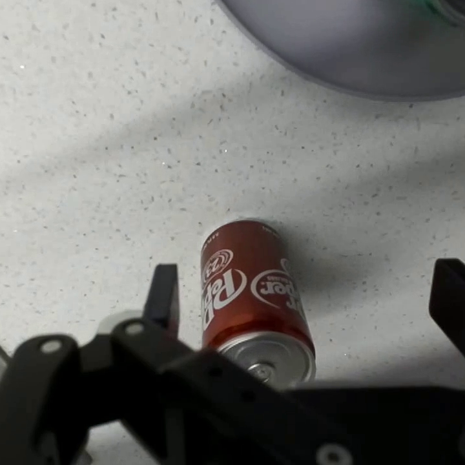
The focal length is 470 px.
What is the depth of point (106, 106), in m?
0.263
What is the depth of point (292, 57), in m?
0.240
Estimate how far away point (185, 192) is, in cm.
29.3
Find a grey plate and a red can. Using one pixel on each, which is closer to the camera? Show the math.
Grey plate: at (374, 47), depth ≈ 24.4 cm
Red can: at (256, 330), depth ≈ 21.8 cm
Comparison: 21.8 < 24.4
Closer to the camera: red can
